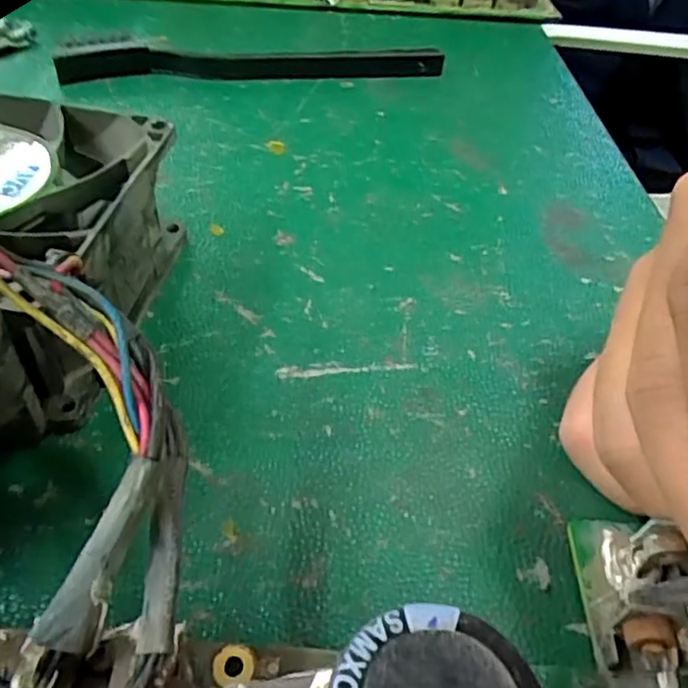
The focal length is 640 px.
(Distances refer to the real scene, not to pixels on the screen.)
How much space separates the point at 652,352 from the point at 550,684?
0.064 m

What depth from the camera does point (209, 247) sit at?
201mm

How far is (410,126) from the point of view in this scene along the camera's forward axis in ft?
0.864

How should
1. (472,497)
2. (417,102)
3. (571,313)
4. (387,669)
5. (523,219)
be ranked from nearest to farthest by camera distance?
(387,669), (472,497), (571,313), (523,219), (417,102)

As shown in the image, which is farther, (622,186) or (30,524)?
(622,186)

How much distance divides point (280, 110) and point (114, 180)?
0.120 m

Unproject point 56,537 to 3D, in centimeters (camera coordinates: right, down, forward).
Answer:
(-6.0, 4.0, 13.2)

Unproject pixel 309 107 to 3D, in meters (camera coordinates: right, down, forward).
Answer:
(-0.015, -0.099, 0.267)

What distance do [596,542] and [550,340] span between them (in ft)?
0.214

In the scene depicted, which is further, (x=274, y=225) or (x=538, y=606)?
(x=274, y=225)

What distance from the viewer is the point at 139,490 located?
9.6 cm

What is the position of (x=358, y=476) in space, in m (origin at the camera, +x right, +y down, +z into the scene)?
(0.003, 0.031, 0.149)

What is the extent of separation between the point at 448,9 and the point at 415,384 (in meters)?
0.268

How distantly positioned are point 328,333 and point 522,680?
109mm

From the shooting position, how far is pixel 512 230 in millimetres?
221

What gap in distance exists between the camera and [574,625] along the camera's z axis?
0.128m

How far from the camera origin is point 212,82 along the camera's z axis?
10.84 inches

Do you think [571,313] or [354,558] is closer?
[354,558]

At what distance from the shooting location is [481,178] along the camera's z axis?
0.241 m

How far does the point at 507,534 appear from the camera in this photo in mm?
141

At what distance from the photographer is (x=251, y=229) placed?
0.208 meters

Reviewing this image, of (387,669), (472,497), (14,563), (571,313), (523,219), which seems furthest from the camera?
(523,219)

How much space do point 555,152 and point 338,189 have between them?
96 mm
